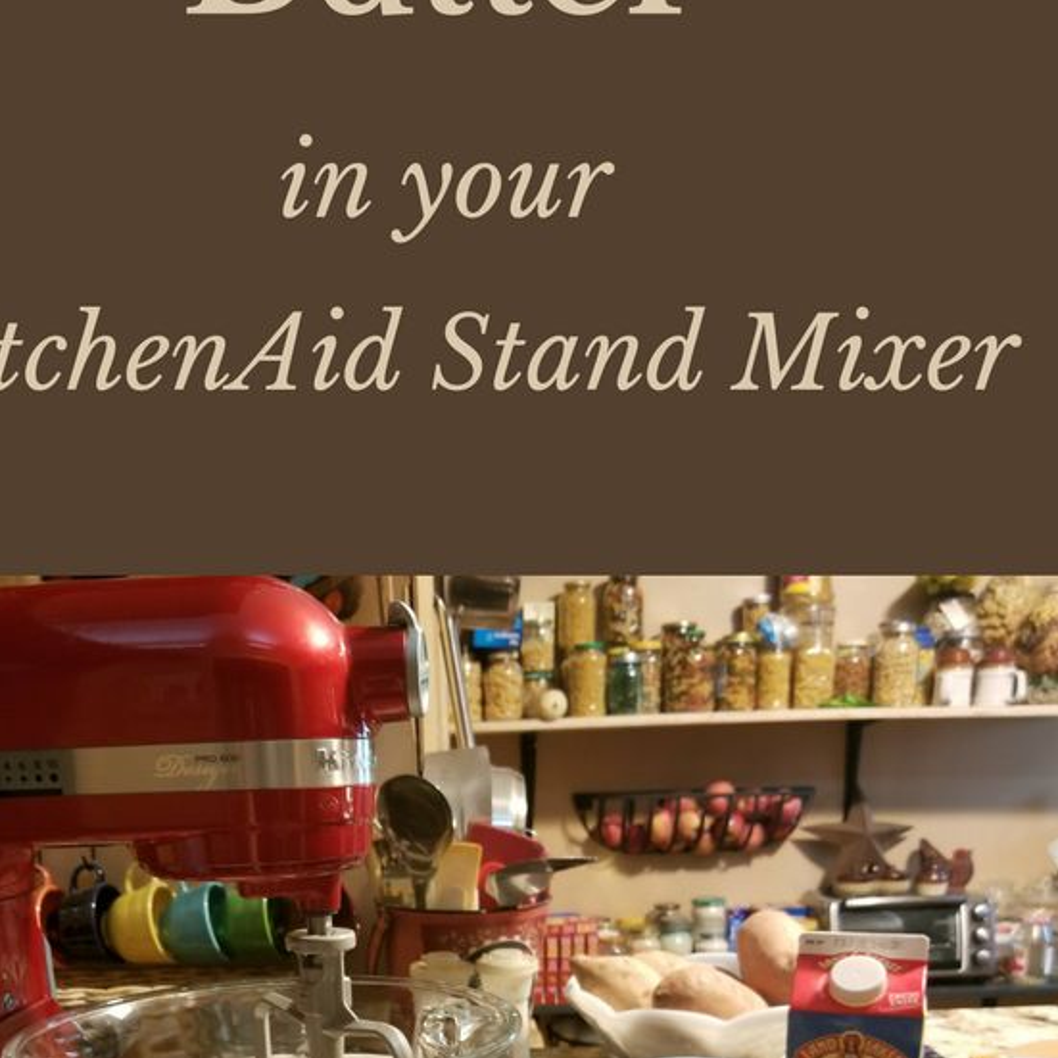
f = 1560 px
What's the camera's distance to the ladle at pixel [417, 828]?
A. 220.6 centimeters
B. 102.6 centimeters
B. 102.6 centimeters

